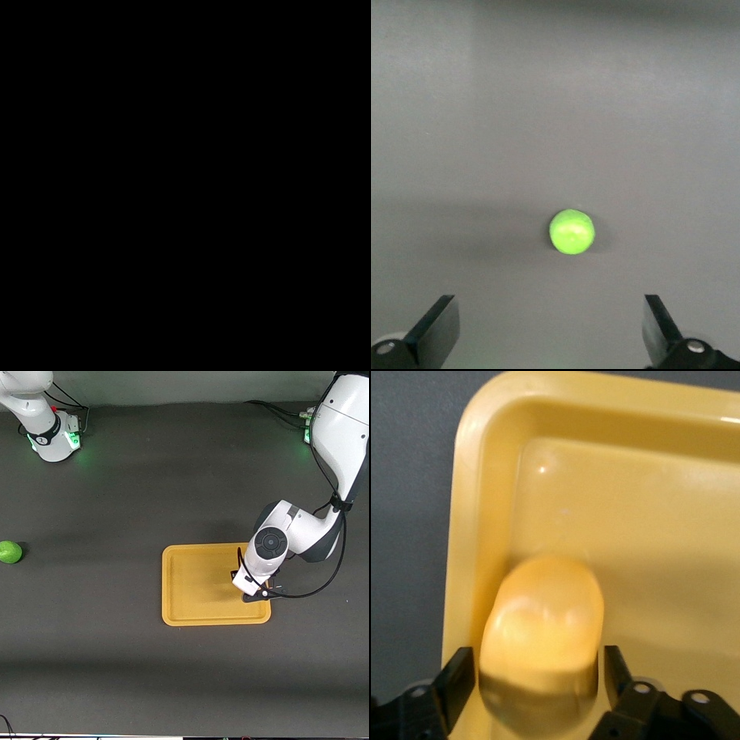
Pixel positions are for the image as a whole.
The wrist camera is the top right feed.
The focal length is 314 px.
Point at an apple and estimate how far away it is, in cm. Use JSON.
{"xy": [572, 232], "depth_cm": 50.4}
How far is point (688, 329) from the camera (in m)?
0.62
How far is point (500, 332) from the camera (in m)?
0.63
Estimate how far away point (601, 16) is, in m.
0.49
